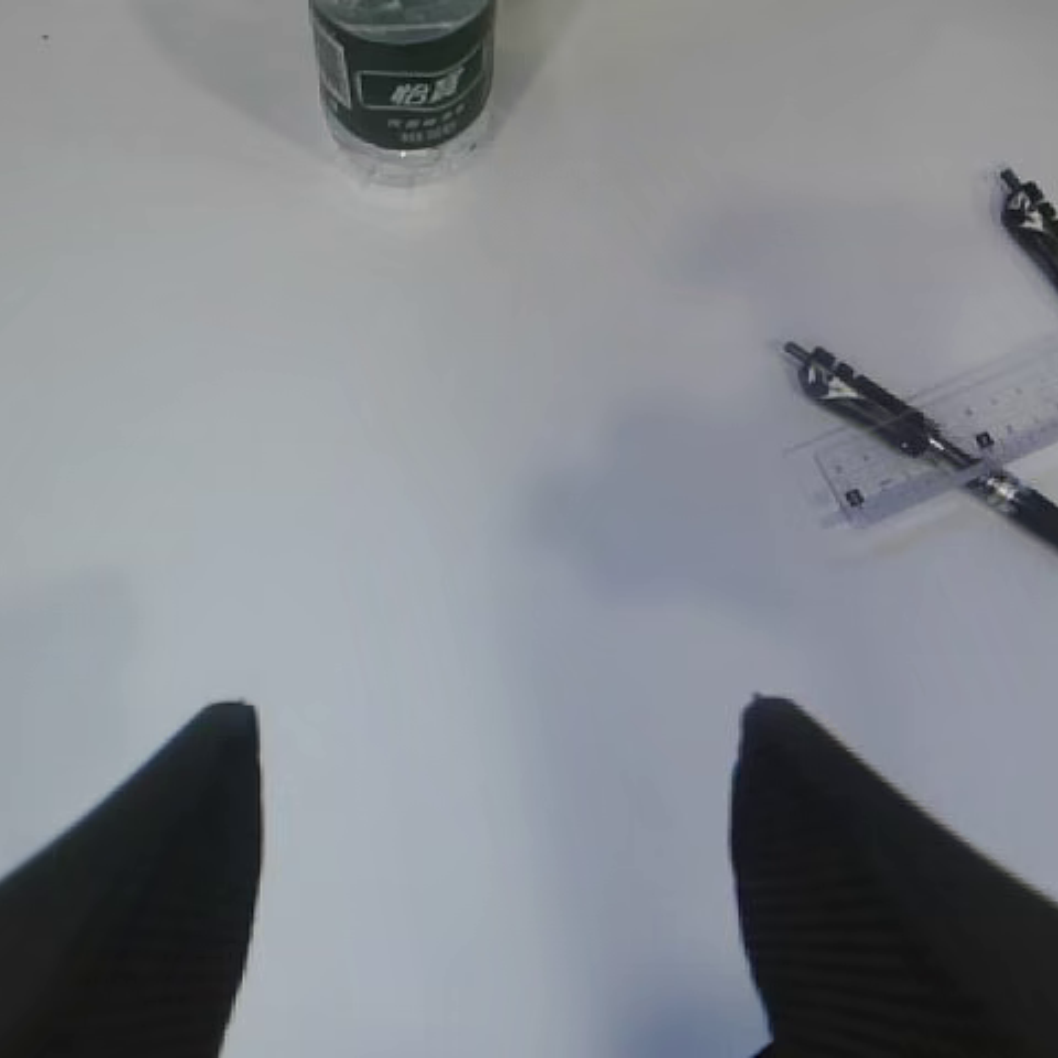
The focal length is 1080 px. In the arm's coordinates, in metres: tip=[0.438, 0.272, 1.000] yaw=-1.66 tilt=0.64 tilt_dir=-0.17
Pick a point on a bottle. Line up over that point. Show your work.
Bottle: pixel (404, 65)
Spot straight below the gripper: (444, 790)
Offset right in the image: about -0.017 m
Offset up in the image: about 0.209 m
Image right, in the arm's axes = (cos(yaw), sin(yaw)) = (cos(-1.66), sin(-1.66)) = (-0.089, -0.996)
Image up, in the arm's axes = (-sin(yaw), cos(yaw)) = (0.996, -0.089)
Move = offset right * image right + offset up * image up = -0.017 * (-0.089, -0.996) + 0.209 * (0.996, -0.089) = (0.210, -0.002) m
Goal = tip + move = (0.438, 0.272) + (0.210, -0.002) = (0.648, 0.270) m
Distance to move = sqrt(0.210^2 + (-0.002)^2) = 0.210 m
Lined up to begin with (within 0.02 m)? 0.210 >= 0.02, so no
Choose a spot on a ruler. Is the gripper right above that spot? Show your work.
Ruler: pixel (1052, 391)
Spot straight below the gripper: (444, 790)
Offset right in the image: about 0.213 m
Offset up in the image: about 0.137 m
Image right, in the arm's axes = (cos(yaw), sin(yaw)) = (cos(-1.66), sin(-1.66)) = (-0.089, -0.996)
Image up, in the arm's axes = (-sin(yaw), cos(yaw)) = (0.996, -0.089)
Move = offset right * image right + offset up * image up = 0.213 * (-0.089, -0.996) + 0.137 * (0.996, -0.089) = (0.117, -0.224) m
Goal = tip + move = (0.438, 0.272) + (0.117, -0.224) = (0.555, 0.048) m
Distance to move = sqrt(0.117^2 + (-0.224)^2) = 0.253 m
Lined up (within 0.02 m)? 0.253 >= 0.02, so no
